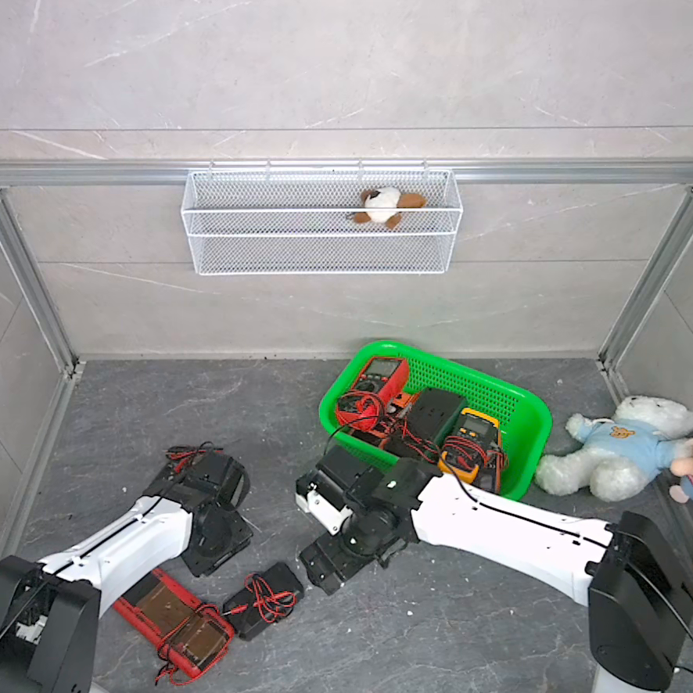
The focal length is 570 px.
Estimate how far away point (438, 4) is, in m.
0.76
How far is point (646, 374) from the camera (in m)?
1.17
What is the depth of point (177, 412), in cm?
113.9
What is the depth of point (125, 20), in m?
0.78
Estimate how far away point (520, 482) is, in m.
0.93
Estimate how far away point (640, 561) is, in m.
0.51
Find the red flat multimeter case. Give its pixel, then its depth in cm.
(189, 637), 81.8 cm
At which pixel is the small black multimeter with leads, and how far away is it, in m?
(266, 596), 0.855 m
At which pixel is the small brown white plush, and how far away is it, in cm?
(379, 205), 88.4 cm
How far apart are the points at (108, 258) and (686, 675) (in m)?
1.17
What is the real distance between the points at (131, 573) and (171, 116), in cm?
69.6
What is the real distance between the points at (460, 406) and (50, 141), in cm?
81.6
